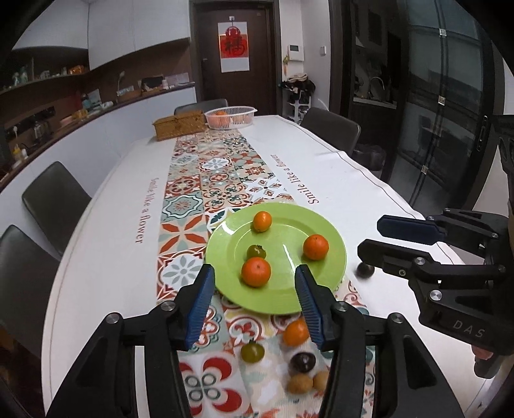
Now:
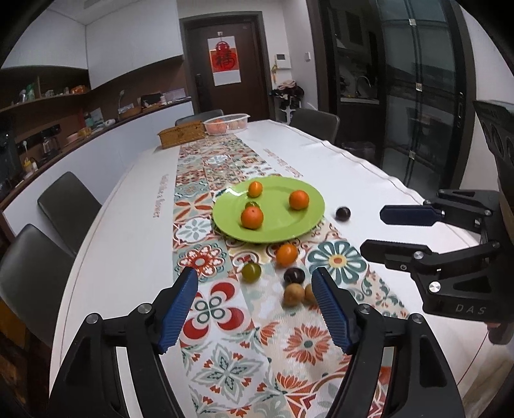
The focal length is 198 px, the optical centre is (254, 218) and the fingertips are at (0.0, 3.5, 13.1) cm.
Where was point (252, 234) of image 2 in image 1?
[256, 300]
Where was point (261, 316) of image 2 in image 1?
[260, 401]
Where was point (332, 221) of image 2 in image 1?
[351, 278]
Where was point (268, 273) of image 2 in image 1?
[271, 351]
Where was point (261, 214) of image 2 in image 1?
[268, 269]
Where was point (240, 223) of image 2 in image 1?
[240, 276]
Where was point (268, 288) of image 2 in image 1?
[271, 370]
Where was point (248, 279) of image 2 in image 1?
[248, 360]
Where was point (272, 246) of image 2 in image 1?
[280, 315]
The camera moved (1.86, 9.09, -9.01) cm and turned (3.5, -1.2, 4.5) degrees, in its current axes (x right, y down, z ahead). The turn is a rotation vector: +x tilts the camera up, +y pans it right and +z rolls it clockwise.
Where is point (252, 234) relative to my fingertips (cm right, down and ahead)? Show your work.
Match in image 1: (256, 300)
Lens distortion: small
Without the rotation = (256, 300) rotated by (-3.5, 1.2, -4.5) degrees = (267, 314)
Shift in y = 314 - 234 = 80 px
Pixels from centre = 314 - 218 = 96 px
Depth = (focal length * move down - pixels from centre * move ahead) / shift = (198 * 9.09 - 96 * (-9.01)) / 80 = (1799.82 - (-864.96)) / 80 = 2664.78 / 80 = 33.3 cm
Right of the camera = (x - centre x) * depth / focal length = (252 - 254) * 33.3 / 198 = -0.3 cm
Down from the camera = (y - centre y) * depth / focal length = (234 - 218) * 33.3 / 198 = 2.7 cm
From the fingertips = (right, down, depth) - fingertips = (-0.3, 2.7, 33.3) - (0.0, 3.5, 13.1) = (-0.3, -0.8, 20.2) cm
If I closed now, would that point be between the fingertips? no
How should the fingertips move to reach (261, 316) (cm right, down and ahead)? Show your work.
Match in image 1: (260, 401)
Lens distortion: too large to triangulate
Depth ~ 22.7 cm
Right of the camera ~ 0.8 cm
Down from the camera ~ 12.3 cm
From the fingertips = (right, down, depth) - fingertips = (0.8, 12.3, 22.7) - (0.0, 3.5, 13.1) = (0.8, 8.8, 9.6) cm
If I closed now, would that point be between the fingertips? no
